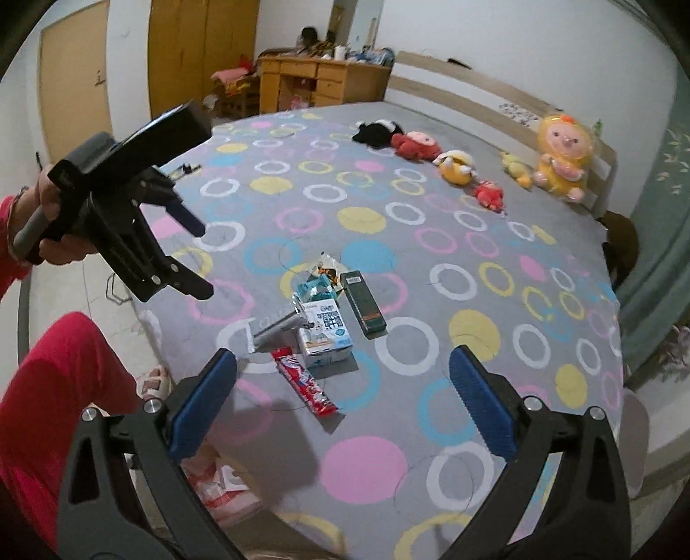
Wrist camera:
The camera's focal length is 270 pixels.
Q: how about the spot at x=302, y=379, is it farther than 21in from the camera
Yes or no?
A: No.
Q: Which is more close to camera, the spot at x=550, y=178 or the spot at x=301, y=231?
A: spot at x=301, y=231
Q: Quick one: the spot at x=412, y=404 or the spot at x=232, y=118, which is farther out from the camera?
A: spot at x=232, y=118
